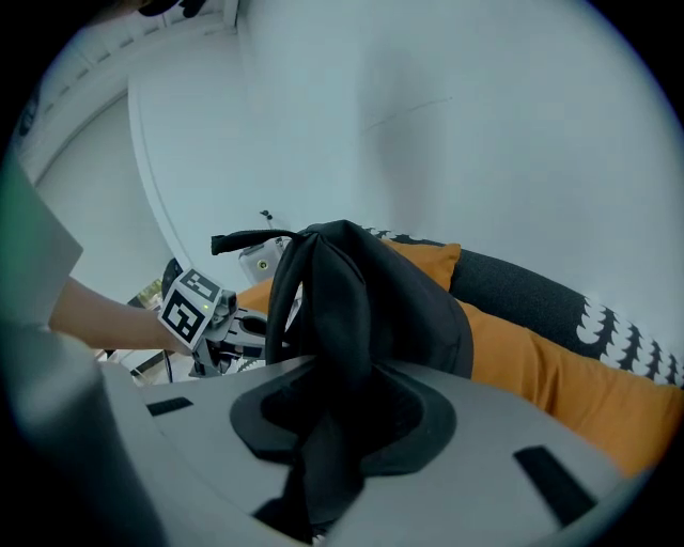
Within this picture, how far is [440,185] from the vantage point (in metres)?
0.291

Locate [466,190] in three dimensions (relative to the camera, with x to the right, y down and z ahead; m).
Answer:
(0.250, -0.170, 0.258)

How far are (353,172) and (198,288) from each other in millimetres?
542

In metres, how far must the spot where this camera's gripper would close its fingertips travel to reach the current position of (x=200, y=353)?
0.193

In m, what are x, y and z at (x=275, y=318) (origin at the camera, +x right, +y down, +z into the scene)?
(-0.046, 0.030, 0.102)

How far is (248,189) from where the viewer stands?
3.885 ft

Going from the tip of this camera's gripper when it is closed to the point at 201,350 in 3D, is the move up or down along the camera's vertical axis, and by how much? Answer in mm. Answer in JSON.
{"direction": "down", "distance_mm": 47}

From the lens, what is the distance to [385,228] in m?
0.495

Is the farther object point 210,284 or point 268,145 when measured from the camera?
point 268,145

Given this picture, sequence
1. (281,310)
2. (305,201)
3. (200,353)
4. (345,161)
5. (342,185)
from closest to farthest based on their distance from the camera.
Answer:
(281,310)
(200,353)
(345,161)
(342,185)
(305,201)

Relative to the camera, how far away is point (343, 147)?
0.472 metres

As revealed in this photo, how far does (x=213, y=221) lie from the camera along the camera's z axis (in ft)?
3.738

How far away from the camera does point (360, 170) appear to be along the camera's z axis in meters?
0.466

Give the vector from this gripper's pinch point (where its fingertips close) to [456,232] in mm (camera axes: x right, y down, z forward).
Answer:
(260, -146, 202)

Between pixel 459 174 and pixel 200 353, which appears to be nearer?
pixel 200 353

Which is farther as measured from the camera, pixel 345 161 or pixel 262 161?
pixel 262 161

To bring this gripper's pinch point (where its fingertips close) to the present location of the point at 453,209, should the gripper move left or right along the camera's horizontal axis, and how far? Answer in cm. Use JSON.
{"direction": "right", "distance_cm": 24.5}

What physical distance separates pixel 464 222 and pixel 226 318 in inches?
18.49

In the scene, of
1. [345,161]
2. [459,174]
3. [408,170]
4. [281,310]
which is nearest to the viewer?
[281,310]

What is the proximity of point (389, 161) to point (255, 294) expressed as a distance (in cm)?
69.5

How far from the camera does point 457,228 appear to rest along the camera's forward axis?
0.993 feet

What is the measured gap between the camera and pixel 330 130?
1.606 feet

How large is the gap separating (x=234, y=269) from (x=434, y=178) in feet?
5.496

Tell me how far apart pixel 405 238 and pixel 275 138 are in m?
1.184

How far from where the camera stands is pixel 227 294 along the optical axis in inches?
8.76

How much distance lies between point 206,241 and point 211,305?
147.2 centimetres

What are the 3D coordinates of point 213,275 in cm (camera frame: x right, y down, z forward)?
(-124.6, 0.6, 130.7)
